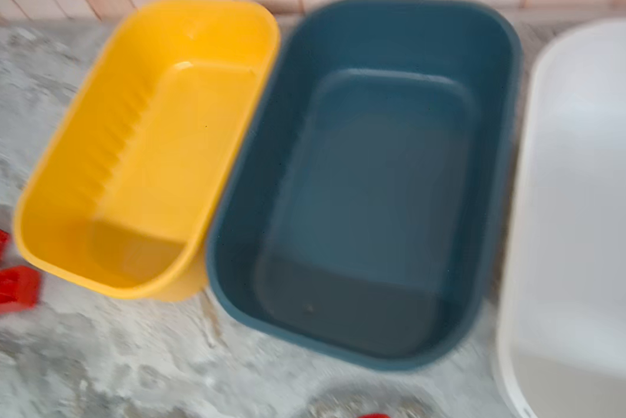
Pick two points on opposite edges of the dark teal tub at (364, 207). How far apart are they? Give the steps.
Physical size ~ 17.2 cm
Opposite edges: (249, 128), (505, 213)
Size in pixels = sqrt((505 - 249)**2 + (213 - 128)**2) = 270 px
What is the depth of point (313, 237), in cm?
30.5
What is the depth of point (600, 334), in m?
0.241
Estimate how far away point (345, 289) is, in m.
0.286
